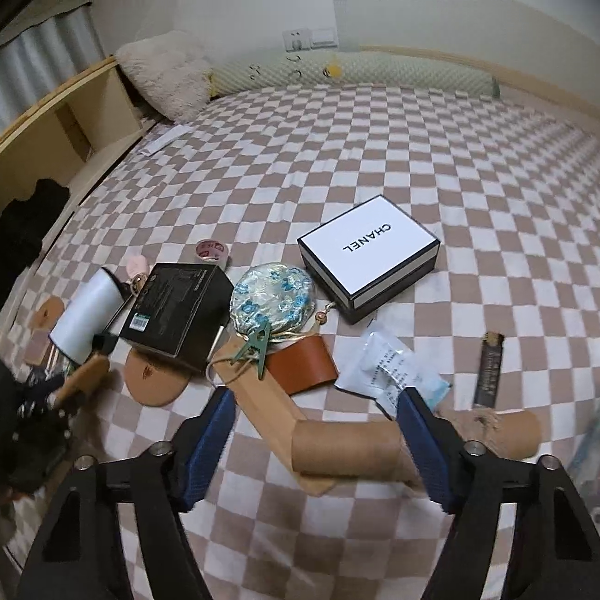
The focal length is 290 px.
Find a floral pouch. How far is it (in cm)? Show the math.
Location: (271, 300)
Opposite edges: (231, 300), (315, 300)
Size in pixels = 315 - 231 = 84 px
Actual size ≈ 8.9 cm
Depth = focal length * actual size / size in pixels = 290 * 8.9 / 84 = 30.7 cm
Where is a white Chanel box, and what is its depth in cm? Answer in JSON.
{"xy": [368, 254], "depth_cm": 26.3}
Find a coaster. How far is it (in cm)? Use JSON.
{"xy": [84, 376], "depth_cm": 22.6}
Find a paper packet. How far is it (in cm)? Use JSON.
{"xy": [389, 369], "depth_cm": 22.9}
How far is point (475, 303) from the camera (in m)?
0.270
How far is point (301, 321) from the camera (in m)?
0.281
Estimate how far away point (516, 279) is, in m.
0.275
